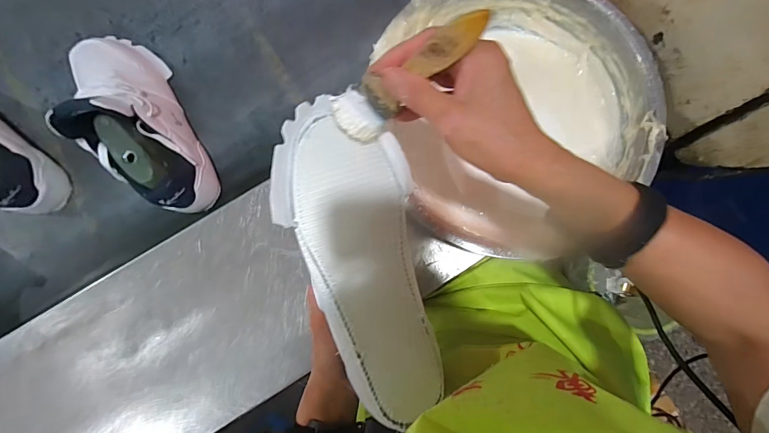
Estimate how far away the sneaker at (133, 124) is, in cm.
47.1
